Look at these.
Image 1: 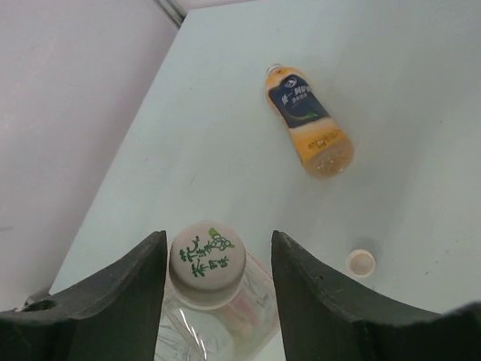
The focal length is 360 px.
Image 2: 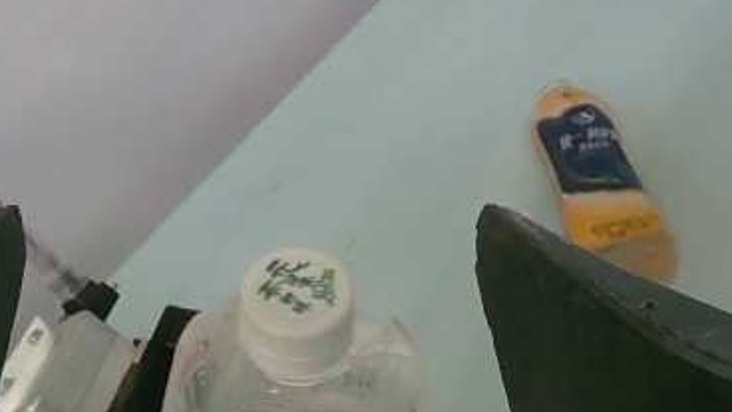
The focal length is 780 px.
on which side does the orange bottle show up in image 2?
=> Right
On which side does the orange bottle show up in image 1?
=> Right
